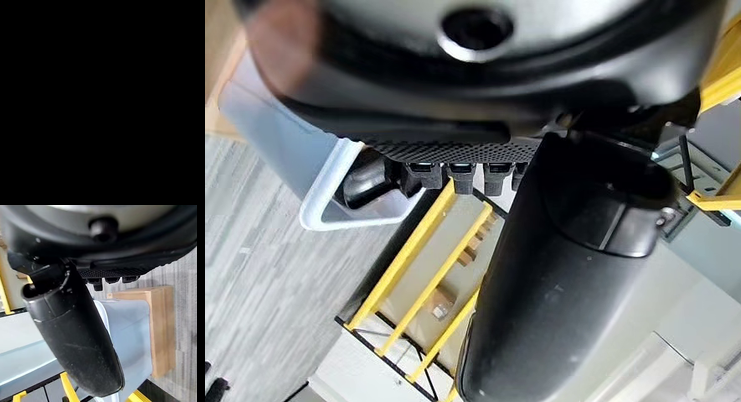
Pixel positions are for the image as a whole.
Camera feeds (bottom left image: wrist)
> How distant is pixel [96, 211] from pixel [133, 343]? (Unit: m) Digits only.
0.594
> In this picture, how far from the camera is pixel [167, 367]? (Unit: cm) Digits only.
70.9
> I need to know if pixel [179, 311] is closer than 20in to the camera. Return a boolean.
false
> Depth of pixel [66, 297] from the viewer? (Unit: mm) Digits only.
62
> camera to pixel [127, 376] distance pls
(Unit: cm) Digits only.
56.3
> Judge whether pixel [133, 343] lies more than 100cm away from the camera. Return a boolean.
false
